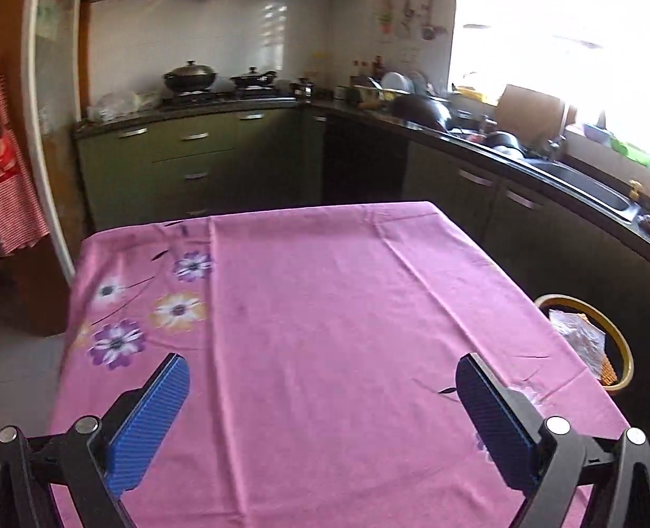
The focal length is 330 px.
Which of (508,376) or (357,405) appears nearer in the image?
(357,405)

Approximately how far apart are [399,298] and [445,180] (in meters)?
0.758

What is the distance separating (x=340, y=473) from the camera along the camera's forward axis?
0.209 metres

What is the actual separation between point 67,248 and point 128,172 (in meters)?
0.578

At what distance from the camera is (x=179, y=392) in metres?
0.101

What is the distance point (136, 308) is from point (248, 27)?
2.179m

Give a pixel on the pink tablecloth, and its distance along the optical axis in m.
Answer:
(325, 291), 0.395 m

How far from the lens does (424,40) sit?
4.754 ft

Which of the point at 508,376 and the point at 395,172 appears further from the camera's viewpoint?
the point at 395,172

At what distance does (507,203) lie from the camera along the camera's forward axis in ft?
2.678

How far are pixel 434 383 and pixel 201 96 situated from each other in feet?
6.293

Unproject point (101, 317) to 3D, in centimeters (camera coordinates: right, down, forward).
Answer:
(-26.8, 6.4, 32.0)

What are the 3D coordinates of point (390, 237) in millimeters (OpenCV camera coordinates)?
(105, -42, 517)

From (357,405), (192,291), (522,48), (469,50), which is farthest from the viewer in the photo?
(469,50)

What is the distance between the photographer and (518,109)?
1.113 m

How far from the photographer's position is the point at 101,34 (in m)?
1.267

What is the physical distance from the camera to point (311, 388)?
0.910ft

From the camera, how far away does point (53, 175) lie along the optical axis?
91.8 centimetres

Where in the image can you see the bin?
(623, 344)
